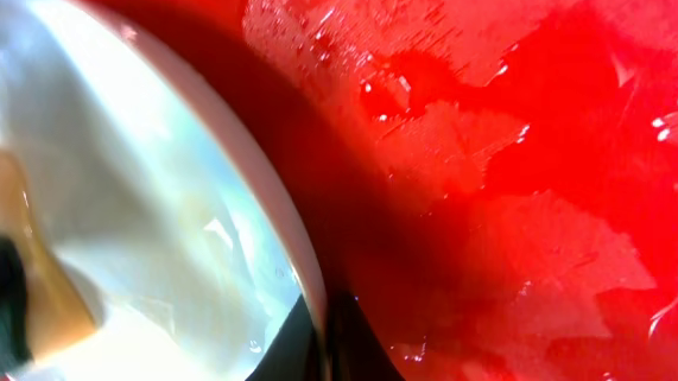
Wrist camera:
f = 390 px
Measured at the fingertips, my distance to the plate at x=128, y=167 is 7 cm.
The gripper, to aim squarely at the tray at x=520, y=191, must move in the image up.
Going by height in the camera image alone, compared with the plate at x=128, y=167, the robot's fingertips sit lower.
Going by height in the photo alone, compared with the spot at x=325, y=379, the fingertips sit higher.
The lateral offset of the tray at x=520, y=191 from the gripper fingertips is 3 cm to the right.
